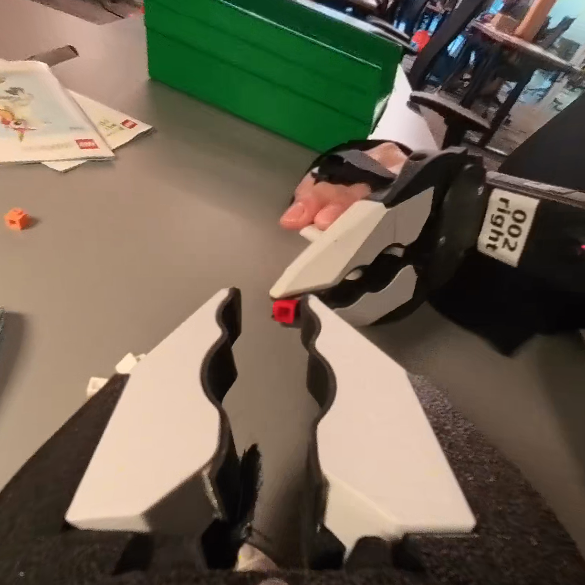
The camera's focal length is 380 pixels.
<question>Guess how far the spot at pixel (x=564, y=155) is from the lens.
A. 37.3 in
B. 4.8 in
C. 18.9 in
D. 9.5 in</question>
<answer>A</answer>
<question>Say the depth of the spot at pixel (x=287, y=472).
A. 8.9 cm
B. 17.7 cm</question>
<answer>B</answer>
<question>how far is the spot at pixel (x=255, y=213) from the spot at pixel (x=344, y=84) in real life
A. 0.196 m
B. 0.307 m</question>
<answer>A</answer>
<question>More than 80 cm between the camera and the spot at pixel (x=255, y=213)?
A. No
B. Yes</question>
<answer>A</answer>
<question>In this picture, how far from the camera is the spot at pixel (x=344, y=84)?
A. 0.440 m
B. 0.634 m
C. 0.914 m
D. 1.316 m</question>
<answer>A</answer>
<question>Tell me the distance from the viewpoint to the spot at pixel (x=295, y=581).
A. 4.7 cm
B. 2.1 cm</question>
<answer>A</answer>
